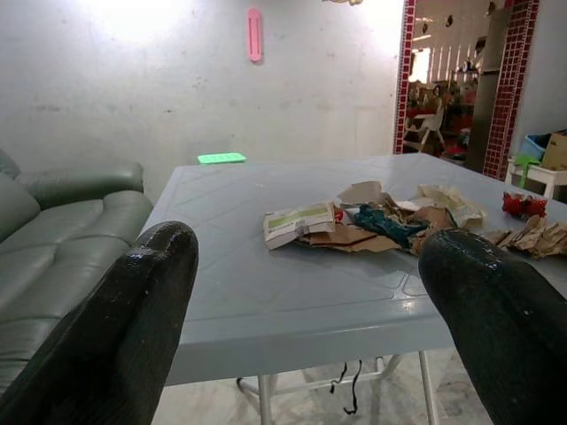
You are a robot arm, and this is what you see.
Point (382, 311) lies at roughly 34 cm from the camera.
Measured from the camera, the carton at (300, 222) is 48 cm away.
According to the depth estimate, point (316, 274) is 42 cm from the camera.
